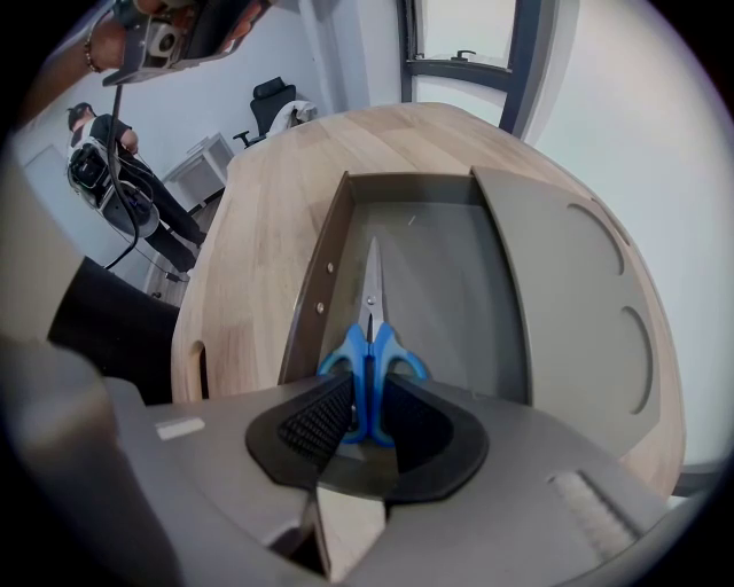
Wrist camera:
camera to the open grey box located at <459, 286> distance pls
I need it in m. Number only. 0.127
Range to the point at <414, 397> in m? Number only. 0.078
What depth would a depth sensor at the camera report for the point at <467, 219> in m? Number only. 0.151
